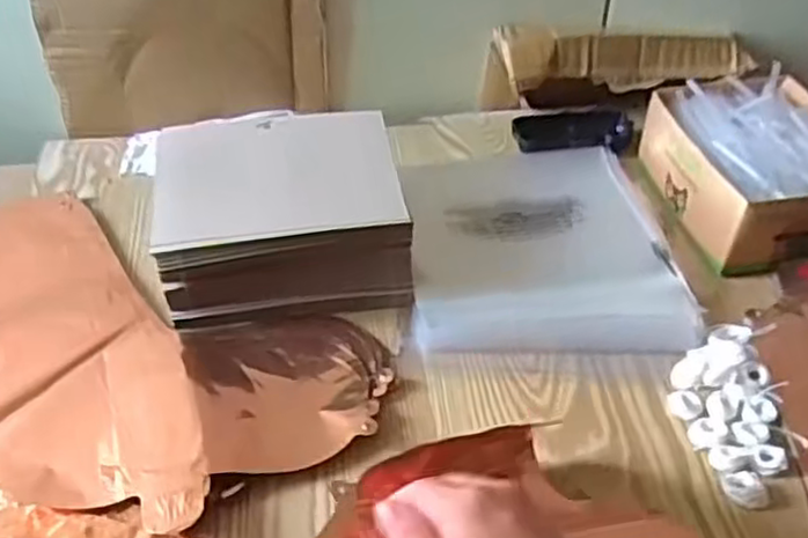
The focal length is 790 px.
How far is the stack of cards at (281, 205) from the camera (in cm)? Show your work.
Endpoints: (151, 216), (411, 216)
Real span ≈ 21.5 cm
Apparent span = 411 - 151 = 260 px
Distance = focal length × real span / apparent span = 790 × 21.5 / 260 = 65.3 cm
